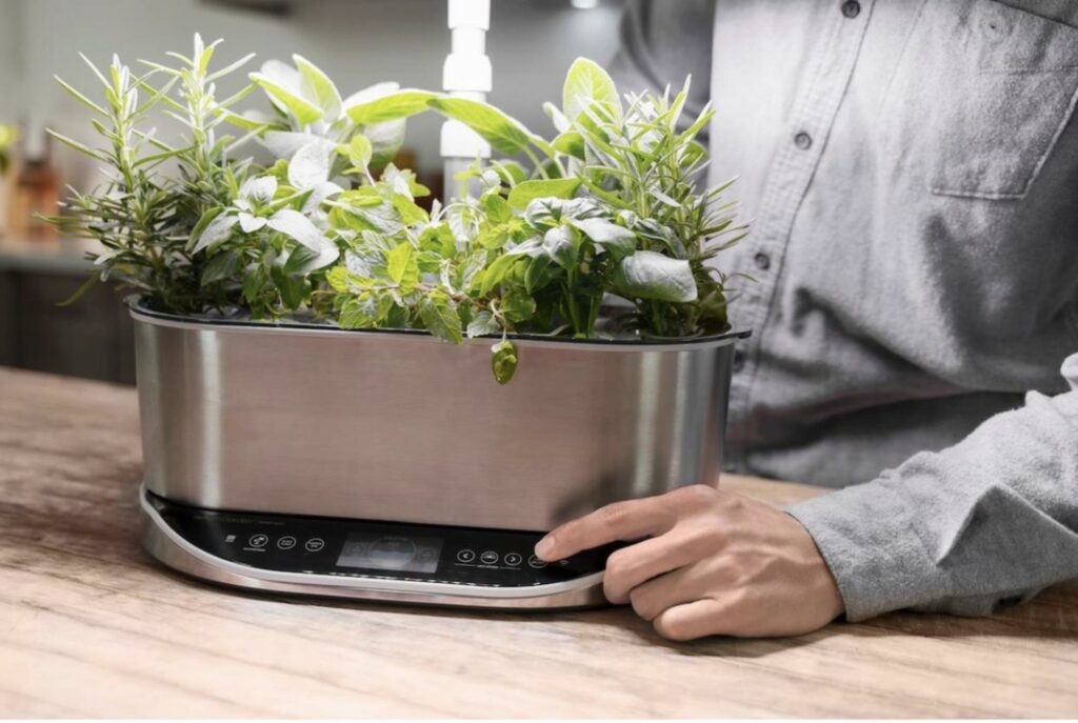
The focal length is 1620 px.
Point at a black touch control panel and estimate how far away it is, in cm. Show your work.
Position in the image: (373, 547)
Edges: (163, 518), (602, 567)
Apparent span = sqrt((602 - 163)**2 + (567 - 518)**2) = 442 px
Actual span ~ 28.0 cm
Depth = focal length * actual span / apparent span = 1620 * 28.0 / 442 = 102.6 cm
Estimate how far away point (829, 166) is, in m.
1.336
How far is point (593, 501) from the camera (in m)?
1.022
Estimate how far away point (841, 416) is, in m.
1.409
